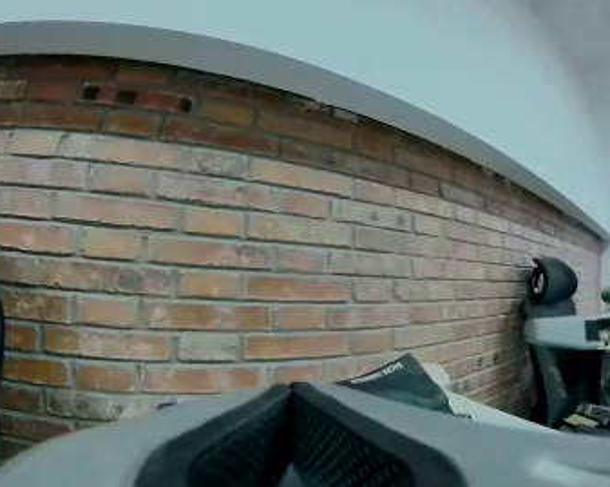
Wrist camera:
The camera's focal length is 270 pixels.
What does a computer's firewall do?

Filters network traffic to block unwanted connections

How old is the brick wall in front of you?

I can't tell the wall's age from a photo.

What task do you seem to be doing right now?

I may be reaching toward a dark item with pale lettering, but the task isn't clear from this view.

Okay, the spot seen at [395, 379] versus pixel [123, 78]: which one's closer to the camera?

spot seen at [395, 379]

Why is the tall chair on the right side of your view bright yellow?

It isn't yellow; it's black.

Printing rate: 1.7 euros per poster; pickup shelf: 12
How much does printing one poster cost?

1.7 euros

